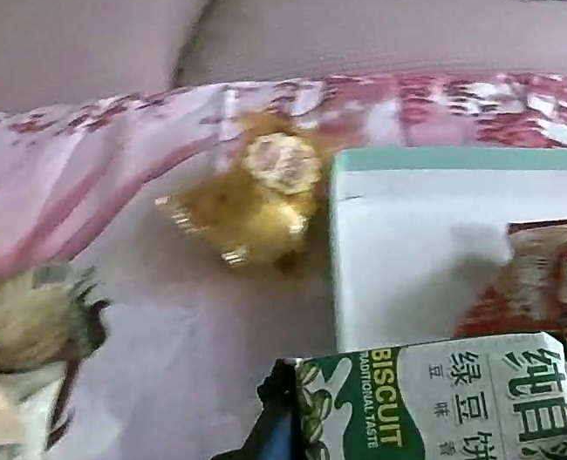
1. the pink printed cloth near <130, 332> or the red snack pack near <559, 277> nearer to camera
the red snack pack
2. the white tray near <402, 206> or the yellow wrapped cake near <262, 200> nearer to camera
the yellow wrapped cake
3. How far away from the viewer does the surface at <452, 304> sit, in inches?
9.0 in
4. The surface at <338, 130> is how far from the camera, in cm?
34.1 cm
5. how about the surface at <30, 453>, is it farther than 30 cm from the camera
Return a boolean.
false
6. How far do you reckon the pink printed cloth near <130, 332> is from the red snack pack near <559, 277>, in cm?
18.5 cm
